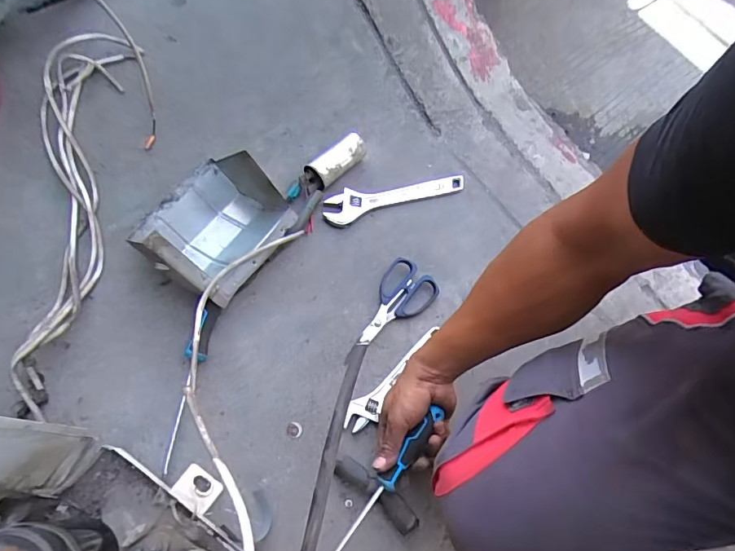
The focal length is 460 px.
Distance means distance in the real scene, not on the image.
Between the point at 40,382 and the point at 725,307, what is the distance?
75.6 centimetres

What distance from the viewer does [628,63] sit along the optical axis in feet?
3.568

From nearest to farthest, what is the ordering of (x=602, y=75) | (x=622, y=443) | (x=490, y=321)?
(x=622, y=443) < (x=490, y=321) < (x=602, y=75)

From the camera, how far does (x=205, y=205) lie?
0.698 meters

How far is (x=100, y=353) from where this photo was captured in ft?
2.021

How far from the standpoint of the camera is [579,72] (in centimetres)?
106.7

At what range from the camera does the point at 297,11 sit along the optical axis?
2.585 ft

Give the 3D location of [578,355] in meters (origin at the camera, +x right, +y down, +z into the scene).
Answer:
(0.193, 0.073, 0.419)

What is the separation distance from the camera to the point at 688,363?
1.189 ft

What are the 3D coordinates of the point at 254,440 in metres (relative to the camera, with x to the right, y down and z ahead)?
(-0.145, 0.213, 0.590)

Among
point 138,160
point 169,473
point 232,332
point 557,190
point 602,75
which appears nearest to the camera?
point 169,473

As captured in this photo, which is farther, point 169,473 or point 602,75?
point 602,75

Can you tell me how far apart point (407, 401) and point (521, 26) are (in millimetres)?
989

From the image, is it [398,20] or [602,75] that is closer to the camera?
[398,20]

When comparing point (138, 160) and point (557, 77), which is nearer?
point (138, 160)

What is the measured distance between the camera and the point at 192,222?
0.684 meters

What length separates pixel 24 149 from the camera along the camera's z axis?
0.669 m

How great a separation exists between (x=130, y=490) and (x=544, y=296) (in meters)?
0.509

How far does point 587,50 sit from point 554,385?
0.997 m

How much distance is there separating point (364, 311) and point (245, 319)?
0.560 feet

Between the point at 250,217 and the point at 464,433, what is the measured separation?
45.4 cm

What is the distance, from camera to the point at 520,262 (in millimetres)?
438

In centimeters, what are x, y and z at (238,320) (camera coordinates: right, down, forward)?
(-18.2, 6.4, 64.8)
